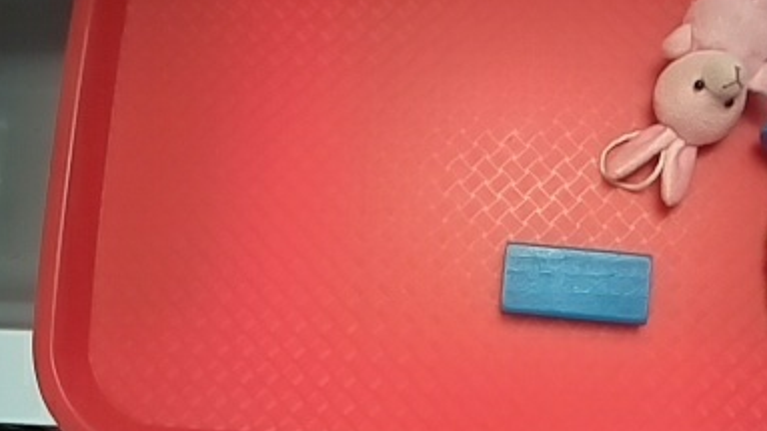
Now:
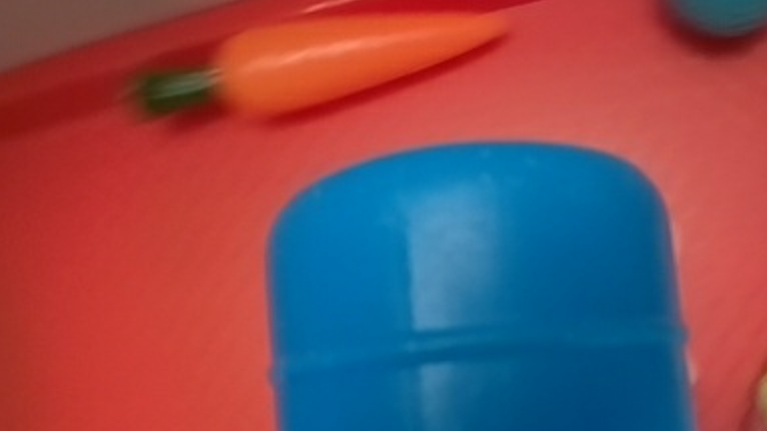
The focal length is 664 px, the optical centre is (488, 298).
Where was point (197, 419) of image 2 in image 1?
[373, 108]
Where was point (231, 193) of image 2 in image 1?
out of view
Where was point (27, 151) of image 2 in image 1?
out of view
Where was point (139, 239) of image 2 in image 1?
out of view
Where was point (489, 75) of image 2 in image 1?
out of view
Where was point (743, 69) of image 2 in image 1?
out of view
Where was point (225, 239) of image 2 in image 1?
out of view
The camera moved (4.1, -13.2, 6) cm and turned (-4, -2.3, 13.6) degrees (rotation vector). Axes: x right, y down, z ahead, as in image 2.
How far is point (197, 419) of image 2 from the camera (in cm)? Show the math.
In image 1: (373, 108)
Lens distortion: small
Corrected for the turn = (373, 108) rotated by (4, 2.3, -13.6) degrees = (350, 89)
Shift in y = 89 - 419 = -330 px
Pixels from centre = 89 - 298 = -209 px
Depth = (focal length · move down - pixels from centre · move ahead) / shift = (664 · (-13.2) - (-209) · 6) / (-330) = (-8764.8 - (-1254)) / (-330) = -7510.8 / (-330) = 22.8 cm
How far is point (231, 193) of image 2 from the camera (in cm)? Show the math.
In image 1: out of view, so can't triangulate
Depth by eye ≈ 22.3 cm
